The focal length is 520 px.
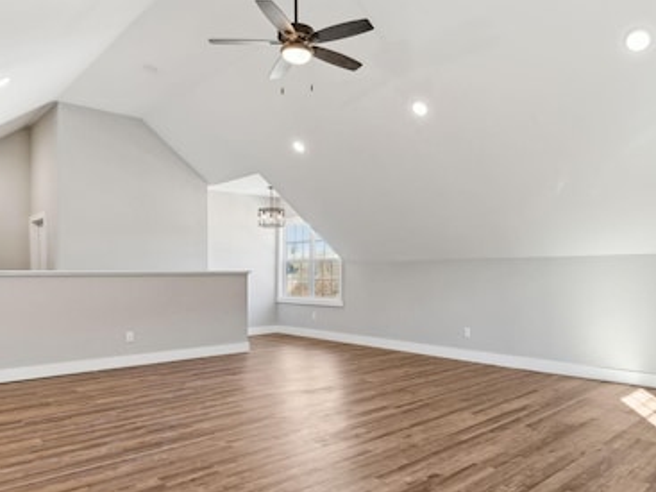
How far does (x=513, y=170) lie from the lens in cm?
498

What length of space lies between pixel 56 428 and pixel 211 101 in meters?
4.30

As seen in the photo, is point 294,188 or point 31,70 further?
point 294,188

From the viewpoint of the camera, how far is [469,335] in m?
6.65

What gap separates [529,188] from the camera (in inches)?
200

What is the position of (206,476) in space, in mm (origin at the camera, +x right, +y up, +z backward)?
(-673, -1302, -2897)

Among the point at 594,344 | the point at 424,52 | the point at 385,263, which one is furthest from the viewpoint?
the point at 385,263

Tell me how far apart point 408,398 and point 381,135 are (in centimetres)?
272

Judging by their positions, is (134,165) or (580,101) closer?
(580,101)

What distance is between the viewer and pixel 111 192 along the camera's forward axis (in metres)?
7.81

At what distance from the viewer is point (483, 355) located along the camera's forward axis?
254 inches

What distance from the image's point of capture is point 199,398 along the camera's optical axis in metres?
4.73

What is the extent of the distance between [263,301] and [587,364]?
5903 mm

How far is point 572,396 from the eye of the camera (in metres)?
4.58

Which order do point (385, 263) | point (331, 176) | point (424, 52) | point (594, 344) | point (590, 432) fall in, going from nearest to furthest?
point (590, 432)
point (424, 52)
point (594, 344)
point (331, 176)
point (385, 263)

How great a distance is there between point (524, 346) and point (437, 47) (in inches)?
143

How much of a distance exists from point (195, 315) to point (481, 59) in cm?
468

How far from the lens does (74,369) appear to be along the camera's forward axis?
5.88m

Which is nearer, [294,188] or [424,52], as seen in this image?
[424,52]

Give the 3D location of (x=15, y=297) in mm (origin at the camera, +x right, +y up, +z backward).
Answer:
(-3199, -555, -5615)

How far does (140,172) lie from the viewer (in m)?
8.10

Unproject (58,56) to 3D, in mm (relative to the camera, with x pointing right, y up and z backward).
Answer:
(-2300, 1616, -4795)

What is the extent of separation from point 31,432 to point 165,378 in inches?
71.6
